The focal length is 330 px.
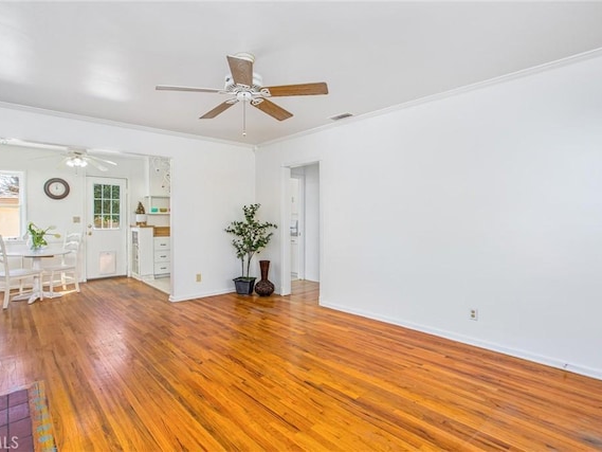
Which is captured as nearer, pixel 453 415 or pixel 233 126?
pixel 453 415

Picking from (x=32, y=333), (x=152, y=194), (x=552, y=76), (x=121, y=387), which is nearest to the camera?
(x=121, y=387)

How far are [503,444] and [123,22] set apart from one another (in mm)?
3402

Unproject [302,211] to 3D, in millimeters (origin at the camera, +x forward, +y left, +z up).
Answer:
(6568, -11, 294)

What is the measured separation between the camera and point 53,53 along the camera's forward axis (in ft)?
8.03

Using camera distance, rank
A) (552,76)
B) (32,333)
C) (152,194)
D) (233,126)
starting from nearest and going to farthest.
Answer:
(552,76) < (32,333) < (233,126) < (152,194)

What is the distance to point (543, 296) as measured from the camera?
2.91 metres

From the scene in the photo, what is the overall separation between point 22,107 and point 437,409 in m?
4.90

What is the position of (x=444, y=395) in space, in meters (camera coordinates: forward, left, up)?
(2.39, -1.01, -1.20)

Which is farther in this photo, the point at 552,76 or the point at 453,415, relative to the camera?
the point at 552,76

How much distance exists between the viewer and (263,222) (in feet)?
18.5

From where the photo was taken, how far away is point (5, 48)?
7.72 feet

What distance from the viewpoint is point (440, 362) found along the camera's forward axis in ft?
9.55

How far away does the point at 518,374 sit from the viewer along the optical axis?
2719 mm

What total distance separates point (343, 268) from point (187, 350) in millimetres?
2235

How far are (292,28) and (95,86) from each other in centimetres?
208

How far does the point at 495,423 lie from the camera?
2076 mm

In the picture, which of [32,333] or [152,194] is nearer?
[32,333]

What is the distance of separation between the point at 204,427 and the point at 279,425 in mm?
453

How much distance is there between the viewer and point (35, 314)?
163 inches

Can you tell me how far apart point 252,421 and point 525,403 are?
183cm

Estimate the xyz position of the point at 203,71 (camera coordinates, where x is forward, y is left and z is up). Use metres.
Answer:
(2.79, 0.83, 1.31)

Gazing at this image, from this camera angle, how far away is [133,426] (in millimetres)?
1969
